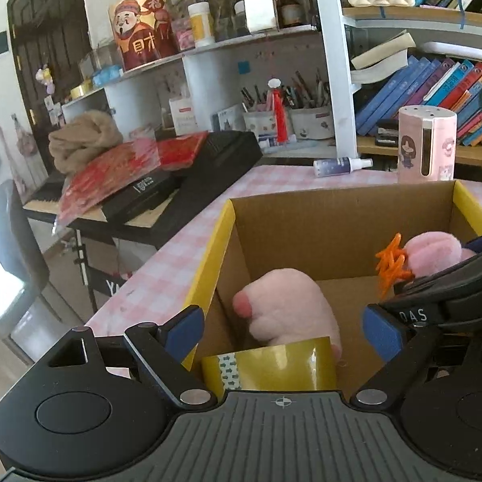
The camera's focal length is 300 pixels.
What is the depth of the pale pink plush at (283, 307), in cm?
25.1
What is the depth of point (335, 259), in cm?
32.8
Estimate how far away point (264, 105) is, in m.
0.772
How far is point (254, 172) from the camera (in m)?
0.650
